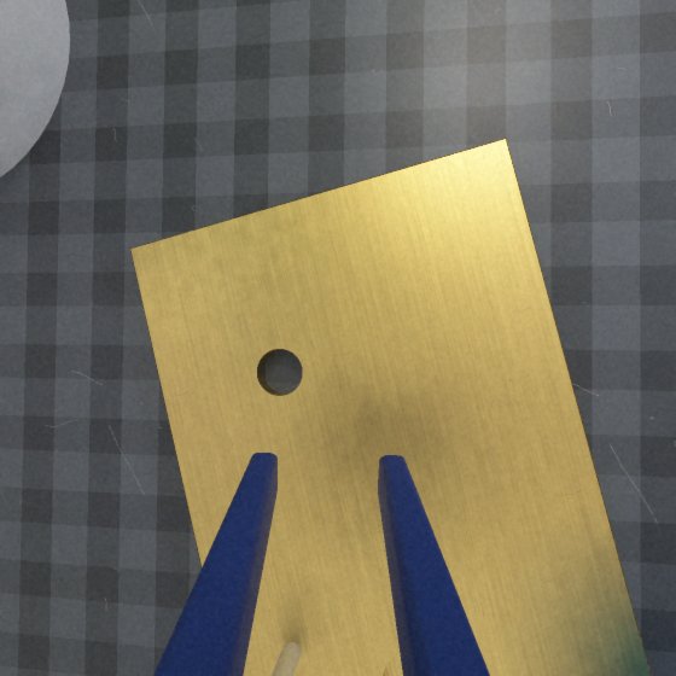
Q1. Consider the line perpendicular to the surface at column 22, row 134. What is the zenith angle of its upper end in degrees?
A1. 89

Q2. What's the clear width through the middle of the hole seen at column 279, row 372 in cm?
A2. 1.6

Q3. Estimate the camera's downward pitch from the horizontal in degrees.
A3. 82

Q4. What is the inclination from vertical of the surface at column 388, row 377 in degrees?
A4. 90

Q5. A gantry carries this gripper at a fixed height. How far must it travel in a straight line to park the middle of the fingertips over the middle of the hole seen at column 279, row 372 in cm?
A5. 3.3

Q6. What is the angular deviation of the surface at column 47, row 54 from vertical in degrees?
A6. 1

